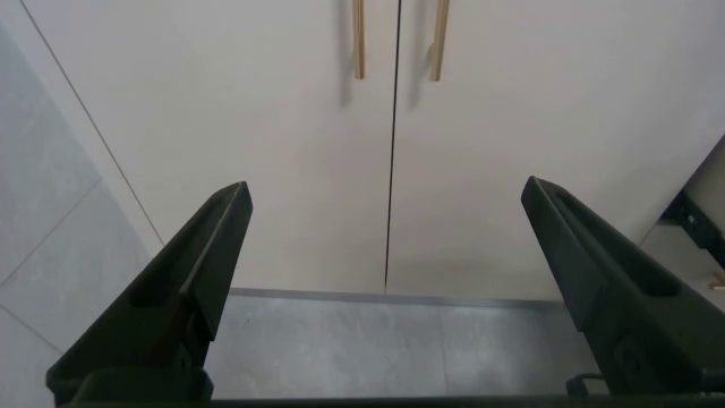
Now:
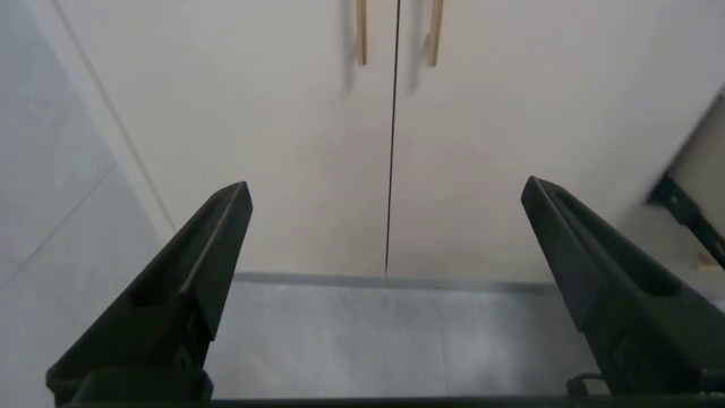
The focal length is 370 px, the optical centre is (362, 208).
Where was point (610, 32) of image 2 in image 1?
[628, 44]
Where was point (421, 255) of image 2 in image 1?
[422, 271]
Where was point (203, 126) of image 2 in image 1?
[191, 140]
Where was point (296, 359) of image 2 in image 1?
[291, 378]
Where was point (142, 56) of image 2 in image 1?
[123, 66]
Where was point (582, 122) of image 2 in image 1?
[595, 138]
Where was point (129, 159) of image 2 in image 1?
[114, 173]
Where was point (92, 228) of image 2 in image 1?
[72, 248]
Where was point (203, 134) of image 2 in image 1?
[191, 148]
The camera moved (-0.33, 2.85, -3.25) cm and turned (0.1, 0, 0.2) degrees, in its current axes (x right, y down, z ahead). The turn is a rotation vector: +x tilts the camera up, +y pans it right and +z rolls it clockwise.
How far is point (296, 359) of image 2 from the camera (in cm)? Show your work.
In image 1: (291, 378)
Lens distortion: small
Without the rotation = (291, 378) rotated by (-0.1, 0, -0.2) degrees = (292, 379)
Disparity in y = 379 - 359 = 20 px
Pixels from centre = 379 - 208 = 171 px
Depth = (focal length * move down - pixels from centre * move ahead) / disparity = (370 * 2.85 - 171 * (-3.25)) / 20 = (1054.5 - (-555.75)) / 20 = 1610.25 / 20 = 80.5 cm
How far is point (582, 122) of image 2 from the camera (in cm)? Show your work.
In image 1: (595, 138)
Lens distortion: small
Without the rotation = (595, 138) rotated by (-0.1, 0, -0.2) degrees = (595, 138)
Disparity in y = 138 - 122 = 16 px
Pixels from centre = 138 - 208 = -70 px
Depth = (focal length * move down - pixels from centre * move ahead) / disparity = (370 * 2.85 - (-70) * (-3.25)) / 16 = (1054.5 - 227.5) / 16 = 827 / 16 = 51.7 cm
